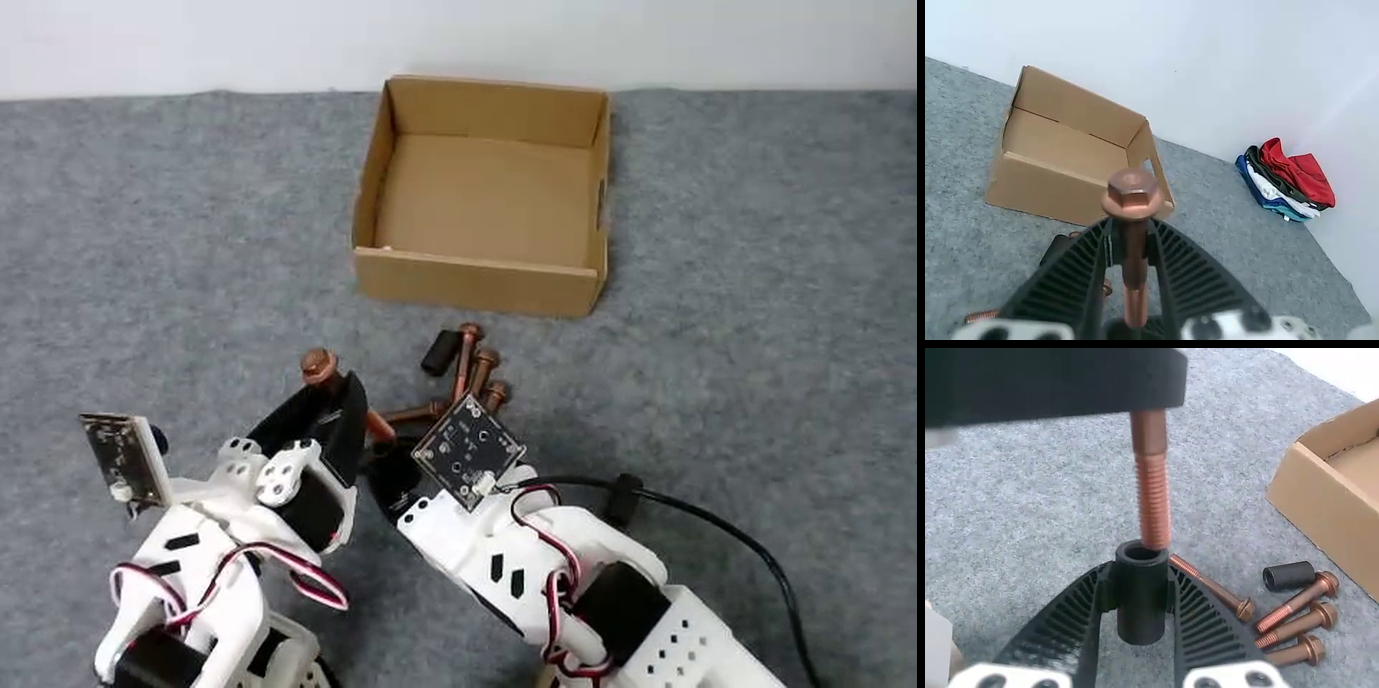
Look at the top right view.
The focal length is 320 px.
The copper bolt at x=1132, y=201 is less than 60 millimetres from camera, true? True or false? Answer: False
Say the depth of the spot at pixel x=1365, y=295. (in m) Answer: 0.614 metres
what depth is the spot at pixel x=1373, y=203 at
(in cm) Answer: 63.4 centimetres
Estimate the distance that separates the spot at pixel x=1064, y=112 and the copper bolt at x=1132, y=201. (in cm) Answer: 37.5 centimetres
